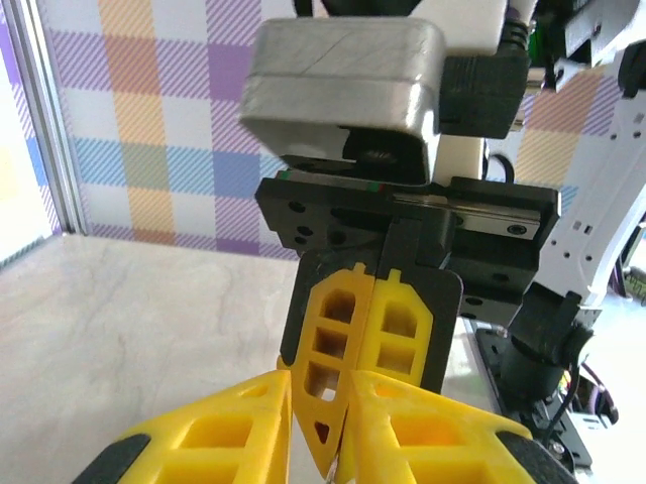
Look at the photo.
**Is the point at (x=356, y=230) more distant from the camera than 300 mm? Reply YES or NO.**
NO

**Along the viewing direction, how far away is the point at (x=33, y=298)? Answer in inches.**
About 22.0 in.

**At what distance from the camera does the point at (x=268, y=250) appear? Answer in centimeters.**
It's about 79.7 cm away.

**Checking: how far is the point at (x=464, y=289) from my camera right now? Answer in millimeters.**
Maybe 156 mm.

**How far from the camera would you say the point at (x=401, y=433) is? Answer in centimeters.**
Its depth is about 7.2 cm.

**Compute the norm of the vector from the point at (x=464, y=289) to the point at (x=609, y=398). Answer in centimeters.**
Approximately 44.7 cm.

